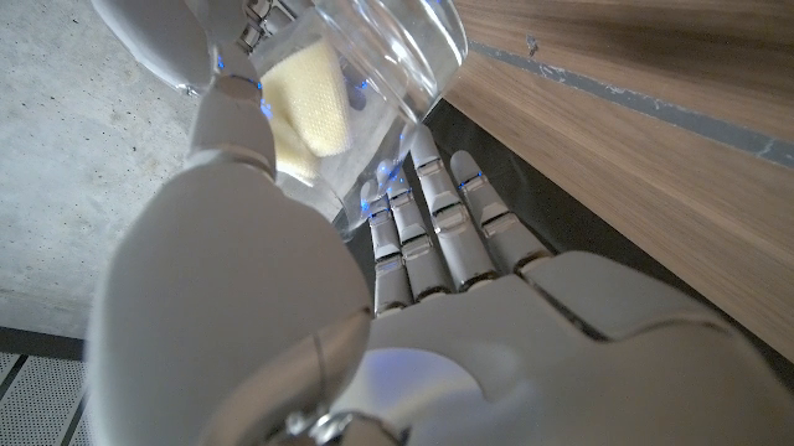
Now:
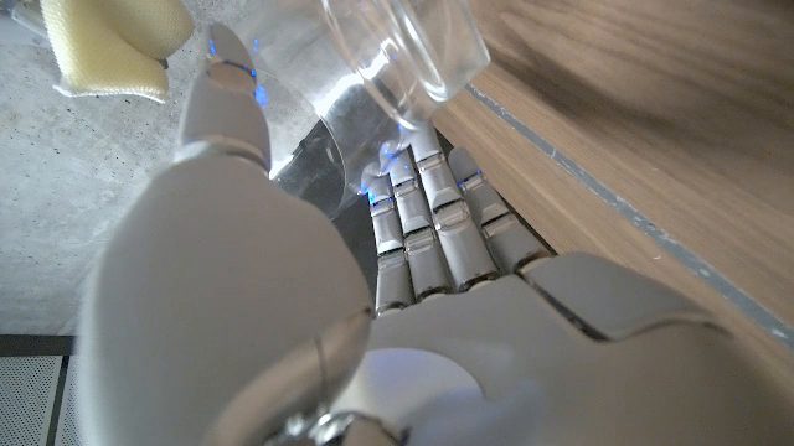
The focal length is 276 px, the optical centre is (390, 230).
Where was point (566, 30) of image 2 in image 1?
out of view
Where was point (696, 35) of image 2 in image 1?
out of view
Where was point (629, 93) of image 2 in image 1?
out of view
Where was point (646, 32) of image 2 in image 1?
out of view
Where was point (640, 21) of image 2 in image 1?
out of view
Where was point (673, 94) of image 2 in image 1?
out of view
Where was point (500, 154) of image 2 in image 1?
[631, 170]
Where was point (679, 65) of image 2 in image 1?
out of view
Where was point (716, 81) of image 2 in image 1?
out of view
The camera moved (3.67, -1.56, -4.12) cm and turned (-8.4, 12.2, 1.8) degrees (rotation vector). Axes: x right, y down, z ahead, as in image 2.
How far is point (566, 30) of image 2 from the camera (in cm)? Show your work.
Same point in image 1: out of view, so can't triangulate
Depth ≈ 13.6 cm
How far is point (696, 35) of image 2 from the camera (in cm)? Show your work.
Same point in image 1: out of view, so can't triangulate
Depth ≈ 9.2 cm
